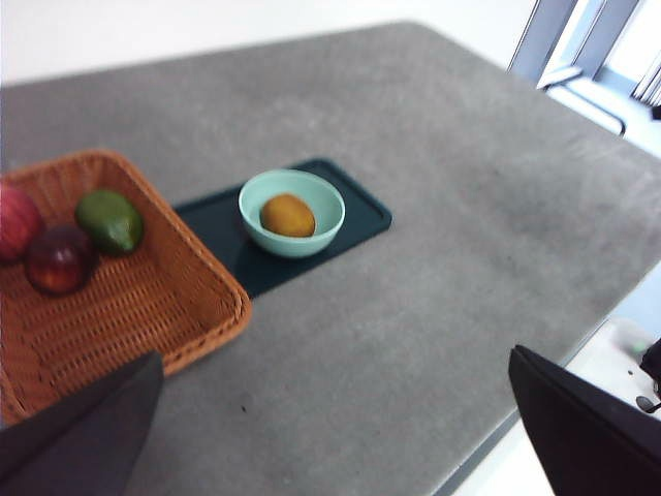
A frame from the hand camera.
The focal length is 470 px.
Which sits further from the lens, point [202, 459] or point [133, 367]?
a: point [133, 367] b: point [202, 459]
b: point [202, 459]

Checking: how far is point [289, 289] from my camera right now?
a: 39.9 inches b: 20.4 inches c: 10.5 inches d: 77.7 inches
b: 20.4 inches

Is it the case that point [70, 280] lies farther from the camera than point [497, 357]?
a: No b: Yes
a: No

Figure out whether point [363, 414] or point [370, 155] is nearer the camera.
a: point [370, 155] b: point [363, 414]
b: point [363, 414]

Distance from point [370, 155] to point [497, 357]?
a: 6.8 inches b: 1.6 inches c: 3.3 inches d: 14.3 inches
d: 14.3 inches

What is the Euclidean distance between point [202, 459] and point [289, 289]?
a: 3.9 inches b: 15.1 inches c: 7.6 inches
c: 7.6 inches

